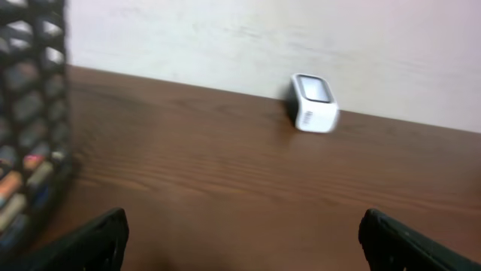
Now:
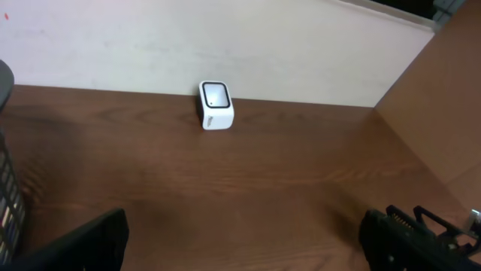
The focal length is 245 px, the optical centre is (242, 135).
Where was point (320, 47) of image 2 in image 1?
[445, 42]
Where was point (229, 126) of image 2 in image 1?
[328, 128]
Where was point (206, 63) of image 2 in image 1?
[300, 57]
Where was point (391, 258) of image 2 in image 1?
on the gripper
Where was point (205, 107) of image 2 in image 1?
[302, 99]
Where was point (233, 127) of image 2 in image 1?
[332, 132]
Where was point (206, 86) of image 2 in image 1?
[301, 78]
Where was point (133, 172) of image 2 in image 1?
[211, 159]
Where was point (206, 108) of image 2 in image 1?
[303, 101]
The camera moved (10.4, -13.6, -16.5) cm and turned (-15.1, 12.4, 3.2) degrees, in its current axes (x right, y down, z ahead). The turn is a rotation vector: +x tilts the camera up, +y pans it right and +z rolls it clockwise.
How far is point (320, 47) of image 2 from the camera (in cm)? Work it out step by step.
In image 1: (445, 42)
Lens distortion: small
With the camera's turn undone = (445, 42) rotated by (15.1, -12.4, -3.2) degrees = (382, -31)
Shift in y = -31 - 47 = -78 px
Pixels from centre = -31 - 135 = -166 px
Depth = (focal length * move down - pixels from centre * move ahead) / shift = (245 * (-13.6) - (-166) * (-16.5)) / (-78) = (-3332 - 2739) / (-78) = -6071 / (-78) = 77.8 cm
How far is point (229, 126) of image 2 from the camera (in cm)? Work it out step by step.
In image 1: (328, 128)
Lens distortion: small
With the camera's turn undone = (328, 128) rotated by (15.1, -12.4, -3.2) degrees = (272, 60)
Shift in y = 60 - 126 = -66 px
Pixels from centre = 60 - 135 = -75 px
Depth = (focal length * move down - pixels from centre * move ahead) / shift = (245 * (-13.6) - (-75) * (-16.5)) / (-66) = (-3332 - 1237.5) / (-66) = -4569.5 / (-66) = 69.2 cm
